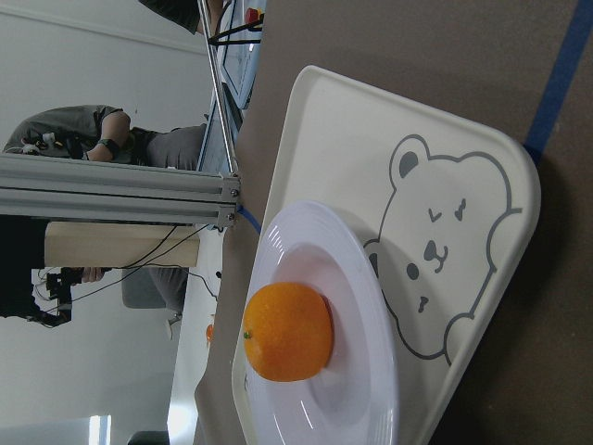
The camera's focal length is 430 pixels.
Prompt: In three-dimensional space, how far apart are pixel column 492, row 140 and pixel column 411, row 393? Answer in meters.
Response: 0.144 meters.

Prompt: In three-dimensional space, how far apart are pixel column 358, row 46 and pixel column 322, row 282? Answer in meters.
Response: 0.182 meters.

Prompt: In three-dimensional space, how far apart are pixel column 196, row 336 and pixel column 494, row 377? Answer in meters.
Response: 1.109 meters.

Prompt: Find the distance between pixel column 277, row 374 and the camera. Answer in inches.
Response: 11.9 inches.

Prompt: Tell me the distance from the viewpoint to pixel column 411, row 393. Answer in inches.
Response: 9.5 inches.

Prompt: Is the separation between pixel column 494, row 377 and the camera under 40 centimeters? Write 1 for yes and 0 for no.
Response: 1

